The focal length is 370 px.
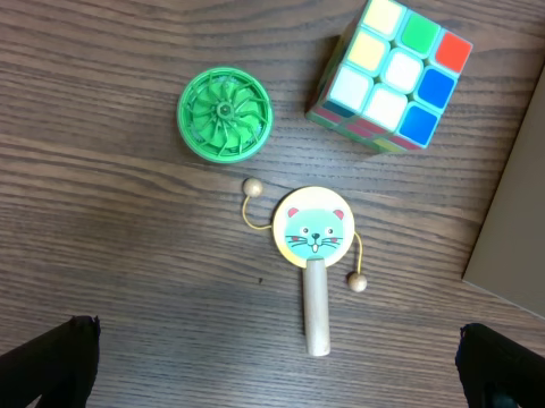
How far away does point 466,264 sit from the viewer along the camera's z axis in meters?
0.245

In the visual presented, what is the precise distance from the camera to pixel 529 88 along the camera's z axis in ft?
0.785

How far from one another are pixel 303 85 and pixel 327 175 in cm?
5.7

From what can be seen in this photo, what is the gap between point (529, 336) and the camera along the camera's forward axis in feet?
0.832

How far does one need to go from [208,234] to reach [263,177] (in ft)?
0.159

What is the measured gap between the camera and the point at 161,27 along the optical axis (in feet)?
0.701

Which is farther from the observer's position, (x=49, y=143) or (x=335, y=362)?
(x=335, y=362)

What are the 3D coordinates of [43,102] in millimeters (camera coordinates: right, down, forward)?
(-130, -58, 211)

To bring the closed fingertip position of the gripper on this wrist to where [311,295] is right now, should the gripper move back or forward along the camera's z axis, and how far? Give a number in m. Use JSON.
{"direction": "forward", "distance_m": 0.126}

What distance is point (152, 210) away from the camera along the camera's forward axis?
0.222 metres

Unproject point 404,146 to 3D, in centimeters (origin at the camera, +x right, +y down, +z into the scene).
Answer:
(6.9, -3.0, 18.9)

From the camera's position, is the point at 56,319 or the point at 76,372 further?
the point at 56,319

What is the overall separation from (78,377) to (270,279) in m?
0.152

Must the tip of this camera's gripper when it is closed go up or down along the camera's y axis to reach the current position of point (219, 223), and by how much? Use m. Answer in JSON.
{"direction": "up", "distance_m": 0.022}

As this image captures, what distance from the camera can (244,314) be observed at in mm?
232

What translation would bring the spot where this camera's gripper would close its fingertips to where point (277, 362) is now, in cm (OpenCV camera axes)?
(0.2, 6.8, 14.2)

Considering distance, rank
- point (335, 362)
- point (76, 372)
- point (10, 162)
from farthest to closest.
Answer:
point (335, 362)
point (10, 162)
point (76, 372)

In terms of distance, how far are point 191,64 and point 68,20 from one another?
7.1 centimetres

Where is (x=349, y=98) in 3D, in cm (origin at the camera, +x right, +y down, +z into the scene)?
(3.6, -5.0, 17.2)

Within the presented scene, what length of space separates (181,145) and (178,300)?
3.73 inches

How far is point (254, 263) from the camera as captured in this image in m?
0.230

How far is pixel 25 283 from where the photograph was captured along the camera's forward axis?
0.714ft

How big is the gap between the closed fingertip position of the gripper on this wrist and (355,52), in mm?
134

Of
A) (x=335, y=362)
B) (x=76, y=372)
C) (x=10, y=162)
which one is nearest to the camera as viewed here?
(x=76, y=372)

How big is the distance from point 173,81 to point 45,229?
114 millimetres

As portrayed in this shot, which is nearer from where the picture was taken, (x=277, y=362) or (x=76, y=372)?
(x=76, y=372)

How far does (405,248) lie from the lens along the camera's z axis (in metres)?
0.240
